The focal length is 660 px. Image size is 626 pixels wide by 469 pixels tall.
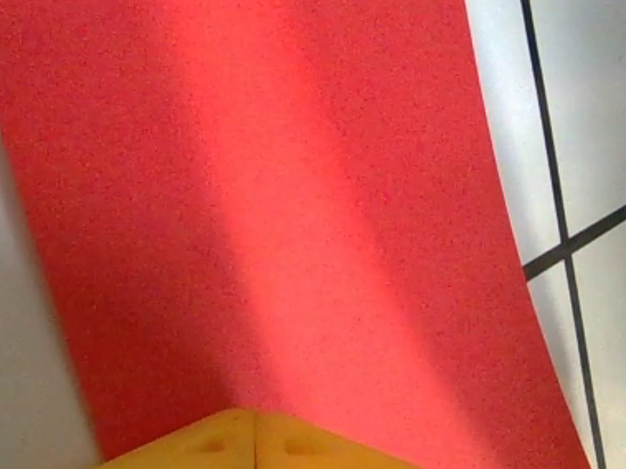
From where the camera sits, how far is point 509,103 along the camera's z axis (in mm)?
148

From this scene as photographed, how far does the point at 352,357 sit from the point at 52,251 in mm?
56

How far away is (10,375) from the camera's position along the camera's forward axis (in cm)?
7.4

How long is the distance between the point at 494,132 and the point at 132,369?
0.309 ft

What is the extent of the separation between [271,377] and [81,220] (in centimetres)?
3.9

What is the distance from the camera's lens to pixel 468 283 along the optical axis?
0.135 meters

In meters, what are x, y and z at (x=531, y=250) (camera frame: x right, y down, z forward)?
(0.048, 0.003, 0.153)

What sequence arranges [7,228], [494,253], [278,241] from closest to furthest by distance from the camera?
[7,228] → [278,241] → [494,253]

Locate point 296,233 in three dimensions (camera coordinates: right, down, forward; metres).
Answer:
(-0.003, 0.000, 0.104)

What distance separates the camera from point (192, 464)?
0.075 metres

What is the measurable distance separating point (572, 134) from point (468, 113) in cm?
4.4

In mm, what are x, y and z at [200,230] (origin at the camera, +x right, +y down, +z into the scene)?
(-16, -1, 92)

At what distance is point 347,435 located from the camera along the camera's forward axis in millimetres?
112

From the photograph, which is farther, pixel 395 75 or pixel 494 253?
pixel 494 253

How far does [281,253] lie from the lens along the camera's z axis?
0.102 metres

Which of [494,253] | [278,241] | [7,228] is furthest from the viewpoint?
[494,253]

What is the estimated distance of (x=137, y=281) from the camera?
85 mm

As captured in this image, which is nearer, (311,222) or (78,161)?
(78,161)

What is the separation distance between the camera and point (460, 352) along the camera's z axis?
13.3 centimetres

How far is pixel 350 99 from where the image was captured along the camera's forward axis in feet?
0.370

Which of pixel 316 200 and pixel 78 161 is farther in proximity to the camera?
pixel 316 200

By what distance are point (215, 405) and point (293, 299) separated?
2.1cm

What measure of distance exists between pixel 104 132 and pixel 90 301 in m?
0.022
